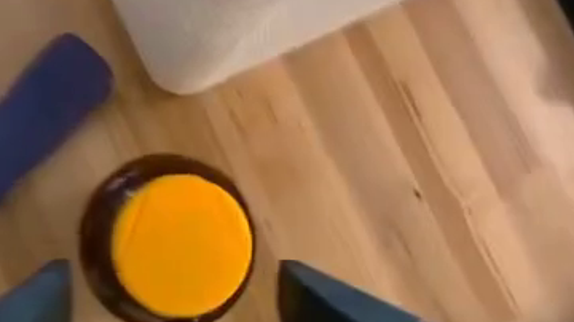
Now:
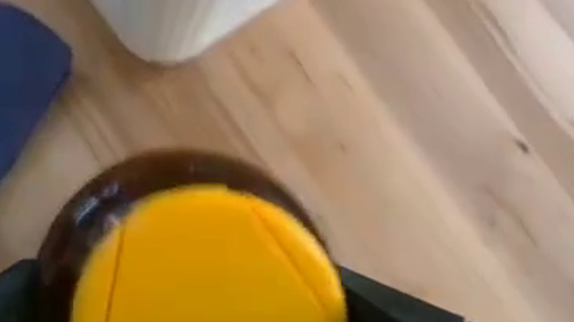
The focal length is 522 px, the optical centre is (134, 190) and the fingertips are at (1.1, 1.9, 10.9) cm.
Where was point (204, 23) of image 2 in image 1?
[212, 70]
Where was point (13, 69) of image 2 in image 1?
[74, 83]
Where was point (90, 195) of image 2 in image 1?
[117, 176]
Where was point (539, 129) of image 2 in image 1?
[431, 185]
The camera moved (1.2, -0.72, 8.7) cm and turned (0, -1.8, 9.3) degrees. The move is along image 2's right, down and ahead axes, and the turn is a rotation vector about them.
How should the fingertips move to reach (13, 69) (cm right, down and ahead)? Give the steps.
In image 1: (74, 83)
Lens distortion: small
With the camera's turn undone = (74, 83) rotated by (0, 1.8, -9.3) degrees = (74, 93)
Disparity in x = 74 - 13 = 61 px
Pixels from centre = 74 - 134 = -60 px
Depth = (focal length * move right - pixels from centre * move ahead) / disparity = (522 * 1.2 - (-60) * 8.7) / 61 = (626.4 - (-522)) / 61 = 1148.4 / 61 = 18.8 cm
Right of the camera = (x - centre x) * depth / focal length = (13 - 134) * 18.8 / 522 = -4.4 cm
Down from the camera = (y - centre y) * depth / focal length = (69 - 190) * 18.8 / 522 = -4.4 cm
From the fingertips = (right, down, depth) - fingertips = (-4.4, -4.4, 18.8) - (1.1, 1.9, 10.9) = (-5.5, -6.3, 7.9) cm
Would the fingertips close on that exact spot? no
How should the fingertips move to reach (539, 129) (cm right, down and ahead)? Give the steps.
In image 1: (431, 185)
Lens distortion: small
With the camera's turn undone = (431, 185) rotated by (0, 1.8, -9.3) degrees = (448, 135)
Disparity in x = 448 - 539 = -91 px
Pixels from centre = 448 - 134 = 314 px
Depth = (focal length * move right - pixels from centre * move ahead) / disparity = (522 * 1.2 - 314 * 8.7) / (-91) = (626.4 - 2731.8) / (-91) = -2105.4 / (-91) = 23.1 cm
Right of the camera ~ 18.2 cm
Down from the camera ~ -2.7 cm
From the fingertips = (right, down, depth) - fingertips = (18.2, -2.7, 23.1) - (1.1, 1.9, 10.9) = (17.1, -4.6, 12.2) cm
Would the fingertips close on that exact spot? no
